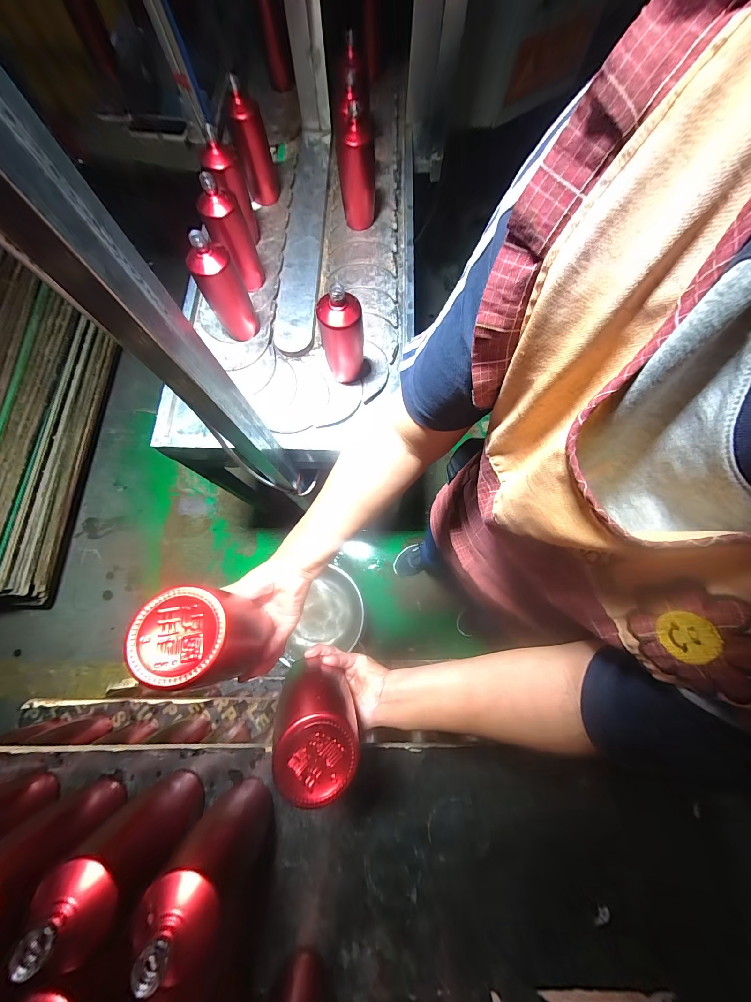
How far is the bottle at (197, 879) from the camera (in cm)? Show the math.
Edge pixels: (247, 778), (192, 1001)
Physical size: about 25.4 cm
Apparent size = sqrt((247 - 192)^2 + (1001 - 778)^2) = 230 px
Focal length: about 320 px
Depth = focal length * physical size / apparent size = 320 * 25.4 / 230 = 35.3 cm
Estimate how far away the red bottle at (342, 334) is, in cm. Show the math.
Edge pixels: (333, 284), (352, 384)
Physical size: about 19.8 cm
Apparent size = sqrt((352 - 333)^2 + (384 - 284)^2) = 102 px
Depth = focal length * physical size / apparent size = 320 * 19.8 / 102 = 62.1 cm
